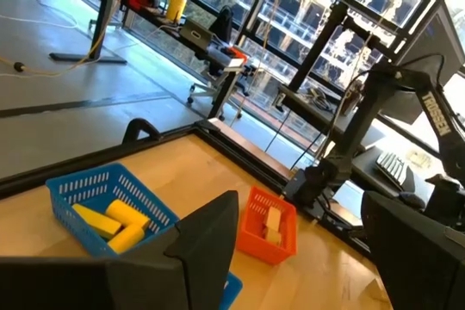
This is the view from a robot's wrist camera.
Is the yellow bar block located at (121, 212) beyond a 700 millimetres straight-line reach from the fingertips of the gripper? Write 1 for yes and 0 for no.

0

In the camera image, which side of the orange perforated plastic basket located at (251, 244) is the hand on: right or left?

right

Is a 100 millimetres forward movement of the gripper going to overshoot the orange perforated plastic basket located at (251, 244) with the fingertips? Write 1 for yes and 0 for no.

0

